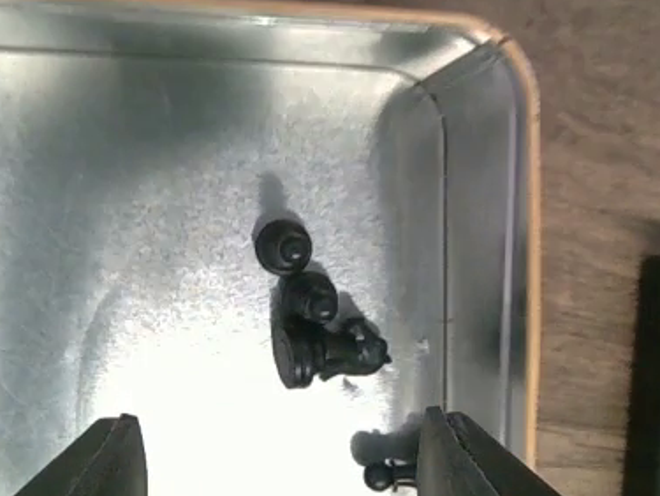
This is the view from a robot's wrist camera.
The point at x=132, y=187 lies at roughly 19cm from the camera.
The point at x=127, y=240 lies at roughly 19cm from the camera.
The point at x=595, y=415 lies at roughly 22cm from the camera.
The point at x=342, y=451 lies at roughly 20cm from the camera.
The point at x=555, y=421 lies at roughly 22cm from the camera.
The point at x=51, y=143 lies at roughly 18cm from the camera.
